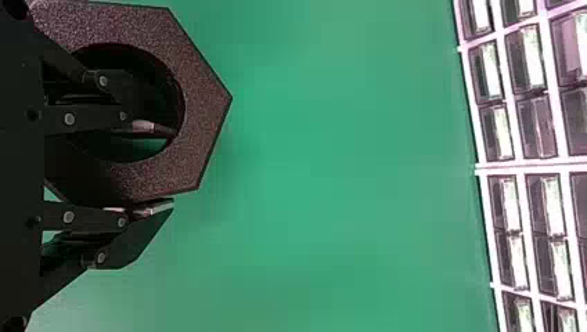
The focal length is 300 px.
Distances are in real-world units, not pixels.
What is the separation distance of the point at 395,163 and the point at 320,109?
107 mm

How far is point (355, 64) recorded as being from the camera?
288 mm

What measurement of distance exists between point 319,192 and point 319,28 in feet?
0.481

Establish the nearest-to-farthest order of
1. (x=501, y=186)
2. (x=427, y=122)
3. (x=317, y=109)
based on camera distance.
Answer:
(x=317, y=109)
(x=427, y=122)
(x=501, y=186)

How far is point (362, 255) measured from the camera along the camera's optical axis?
11.04 inches

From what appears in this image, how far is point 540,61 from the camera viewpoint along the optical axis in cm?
33.2

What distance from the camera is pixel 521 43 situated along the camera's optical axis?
0.342m

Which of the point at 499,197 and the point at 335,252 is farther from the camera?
the point at 499,197

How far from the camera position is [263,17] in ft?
0.777

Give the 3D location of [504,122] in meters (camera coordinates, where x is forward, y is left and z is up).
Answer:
(0.370, -0.262, 0.058)

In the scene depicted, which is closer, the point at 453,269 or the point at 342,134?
the point at 342,134

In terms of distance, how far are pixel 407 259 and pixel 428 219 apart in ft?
0.187

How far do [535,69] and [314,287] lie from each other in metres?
0.344

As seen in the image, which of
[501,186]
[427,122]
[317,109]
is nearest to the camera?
[317,109]

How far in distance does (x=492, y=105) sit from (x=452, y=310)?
260 mm

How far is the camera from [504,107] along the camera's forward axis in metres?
0.367

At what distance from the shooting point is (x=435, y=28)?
1.228 ft

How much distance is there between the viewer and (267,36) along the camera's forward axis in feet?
0.780

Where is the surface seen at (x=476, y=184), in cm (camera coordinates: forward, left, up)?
(40.9, -25.1, -2.2)

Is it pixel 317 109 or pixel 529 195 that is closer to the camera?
pixel 317 109

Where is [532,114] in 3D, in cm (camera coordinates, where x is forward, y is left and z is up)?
(34.7, -27.9, 6.4)

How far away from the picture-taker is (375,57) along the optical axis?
0.306 metres

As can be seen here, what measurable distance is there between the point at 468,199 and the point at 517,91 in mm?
144
